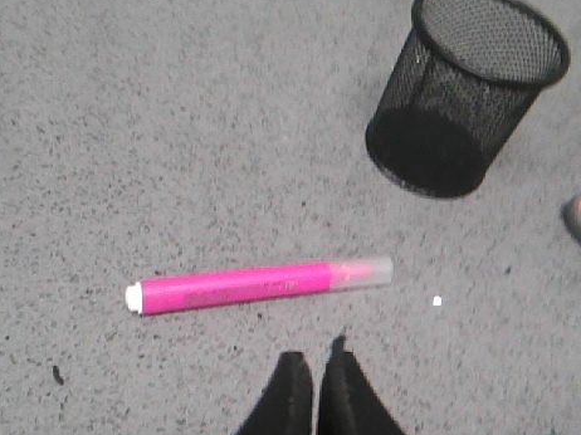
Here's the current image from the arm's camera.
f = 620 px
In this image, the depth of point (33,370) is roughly 10.5 in.
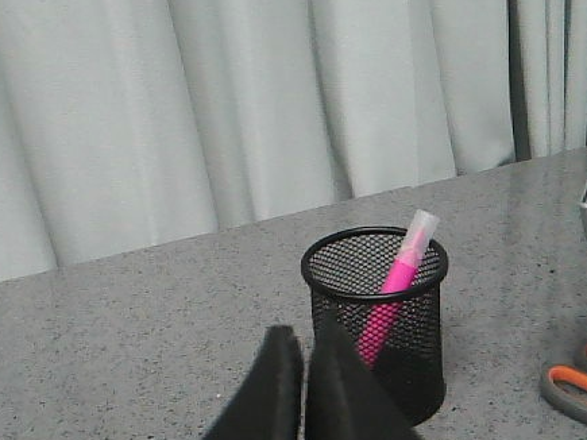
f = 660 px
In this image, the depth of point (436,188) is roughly 29.2 in.
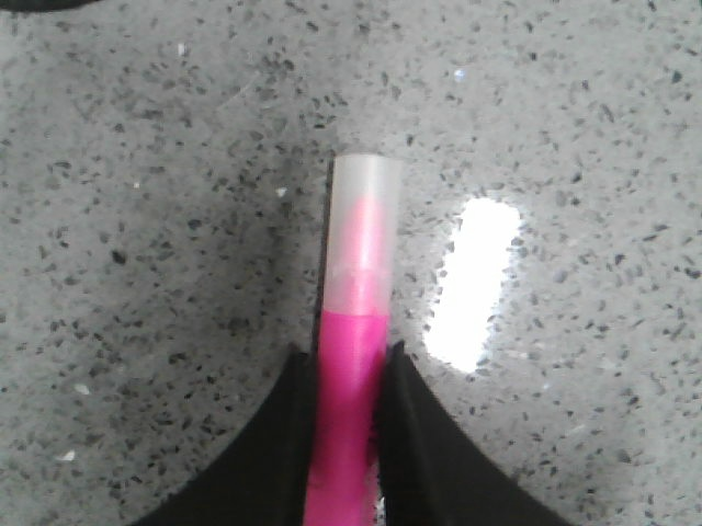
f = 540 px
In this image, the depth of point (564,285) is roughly 5.2 in.
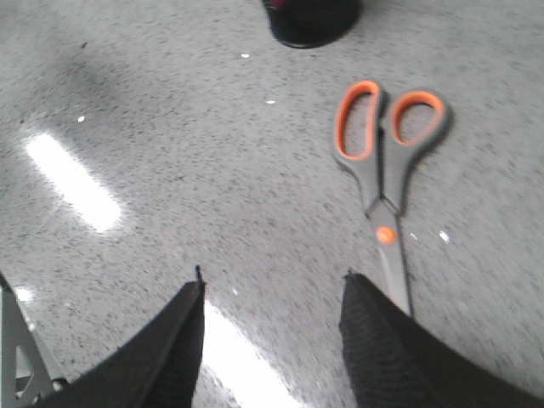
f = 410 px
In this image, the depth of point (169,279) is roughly 11.3 in.
